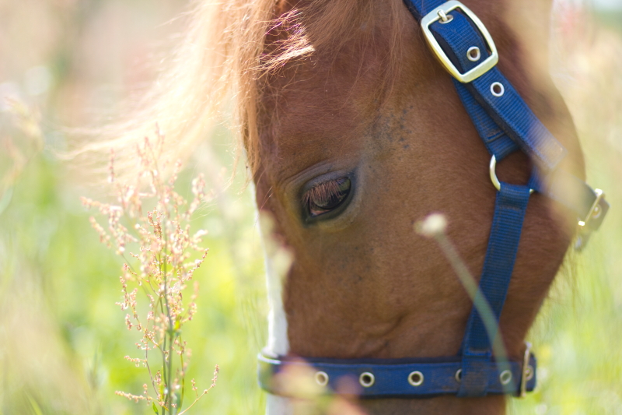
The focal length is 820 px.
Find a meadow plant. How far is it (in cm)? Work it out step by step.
Position in the image: (156, 270)
Edges: (145, 139), (170, 413)
Size in the image = √((170 - 145)² + (413 - 139)²) = 275 px
Actual size ≈ 20.6 cm
Distance from the camera = focal length · actual size / size in the image = 820 · 20.6 / 275 = 61.4 cm
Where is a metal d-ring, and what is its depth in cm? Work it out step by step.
Position in the image: (494, 174)
Edges: (489, 167), (530, 194)
Size in the image = √((530 - 489)² + (194 - 167)²) = 49 px
Actual size ≈ 3.8 cm
Distance from the camera = focal length · actual size / size in the image = 820 · 3.8 / 49 = 63.6 cm
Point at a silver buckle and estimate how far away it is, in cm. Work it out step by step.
Position in the image: (592, 211)
Edges: (580, 231), (602, 191)
Size in the image = √((602 - 580)² + (231 - 191)²) = 46 px
Actual size ≈ 3.7 cm
Distance from the camera = focal length · actual size / size in the image = 820 · 3.7 / 46 = 66.0 cm
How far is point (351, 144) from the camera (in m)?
0.624
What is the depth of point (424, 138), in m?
0.633
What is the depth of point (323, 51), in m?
0.623
